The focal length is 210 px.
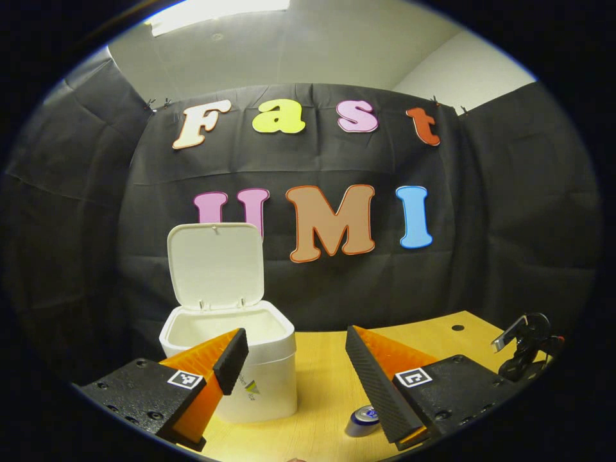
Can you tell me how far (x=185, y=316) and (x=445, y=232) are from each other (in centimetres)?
91.9

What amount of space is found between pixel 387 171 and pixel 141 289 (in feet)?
3.980

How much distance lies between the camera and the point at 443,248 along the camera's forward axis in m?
0.705

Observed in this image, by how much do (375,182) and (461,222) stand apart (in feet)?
1.469

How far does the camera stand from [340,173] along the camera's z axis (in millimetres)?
734

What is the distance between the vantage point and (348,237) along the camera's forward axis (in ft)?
2.383

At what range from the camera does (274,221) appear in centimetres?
71.5

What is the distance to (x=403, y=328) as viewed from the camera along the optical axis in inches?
23.13

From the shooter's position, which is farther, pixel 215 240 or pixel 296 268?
pixel 296 268

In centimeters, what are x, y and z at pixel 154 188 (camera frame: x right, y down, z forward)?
(-67.7, -21.9, 69.3)

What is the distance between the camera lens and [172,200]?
70.2 cm

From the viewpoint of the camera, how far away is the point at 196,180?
2.325 feet

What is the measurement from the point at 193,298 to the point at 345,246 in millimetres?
540

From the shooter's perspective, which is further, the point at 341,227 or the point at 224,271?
the point at 341,227

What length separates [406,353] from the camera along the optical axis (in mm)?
91

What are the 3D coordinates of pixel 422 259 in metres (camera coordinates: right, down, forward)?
(0.457, 0.127, 0.709)

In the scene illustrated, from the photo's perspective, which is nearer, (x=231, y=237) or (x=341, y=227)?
(x=231, y=237)
